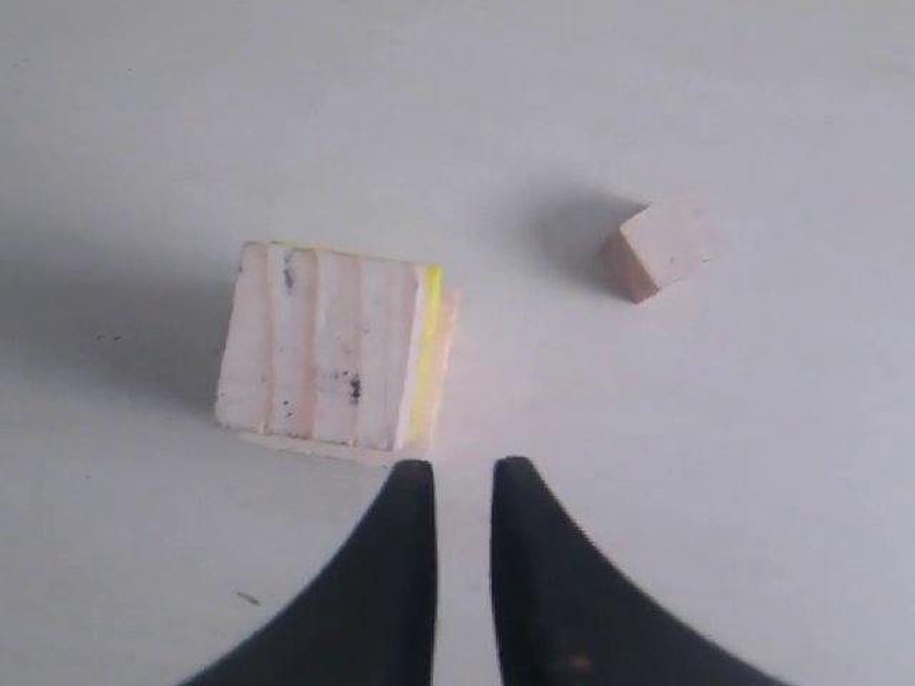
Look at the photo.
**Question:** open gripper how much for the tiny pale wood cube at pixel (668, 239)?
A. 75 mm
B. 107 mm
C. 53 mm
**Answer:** C. 53 mm

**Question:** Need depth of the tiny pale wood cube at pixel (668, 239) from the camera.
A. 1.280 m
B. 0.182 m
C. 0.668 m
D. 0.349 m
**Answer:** D. 0.349 m

